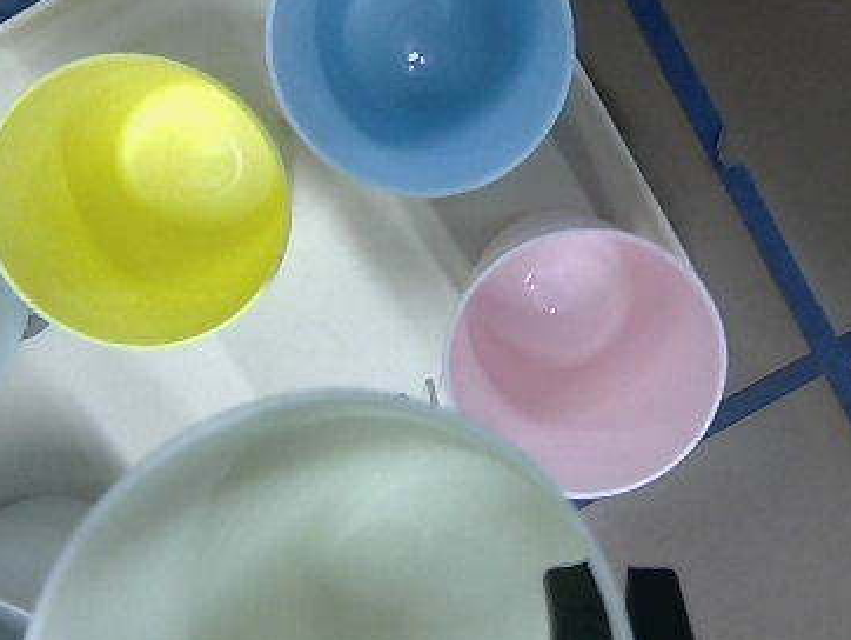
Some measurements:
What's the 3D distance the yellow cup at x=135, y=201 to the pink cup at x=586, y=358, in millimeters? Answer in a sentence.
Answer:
Going straight from the yellow cup at x=135, y=201 to the pink cup at x=586, y=358 covers 155 millimeters.
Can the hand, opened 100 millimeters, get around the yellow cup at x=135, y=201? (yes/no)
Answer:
yes
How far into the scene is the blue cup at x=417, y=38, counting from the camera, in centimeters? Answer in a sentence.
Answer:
The blue cup at x=417, y=38 is at a depth of 35.0 centimeters.
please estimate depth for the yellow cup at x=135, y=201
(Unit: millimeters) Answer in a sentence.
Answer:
Relative to the camera, the yellow cup at x=135, y=201 sits at a depth of 349 millimeters.
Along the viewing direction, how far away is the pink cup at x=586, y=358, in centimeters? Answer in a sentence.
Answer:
Looking through the camera, the pink cup at x=586, y=358 is about 36.3 centimeters away.
